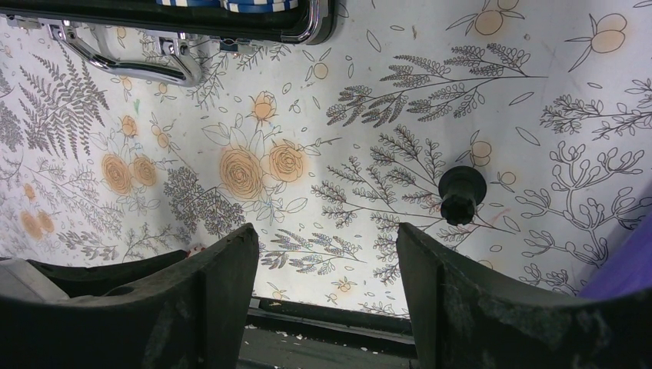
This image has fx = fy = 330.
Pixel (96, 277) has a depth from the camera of 22.3 cm.
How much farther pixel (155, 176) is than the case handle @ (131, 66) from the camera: 4.0 cm.
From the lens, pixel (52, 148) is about 33.8 cm away.
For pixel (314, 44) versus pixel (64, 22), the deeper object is pixel (64, 22).
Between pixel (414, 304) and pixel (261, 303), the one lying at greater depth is pixel (261, 303).
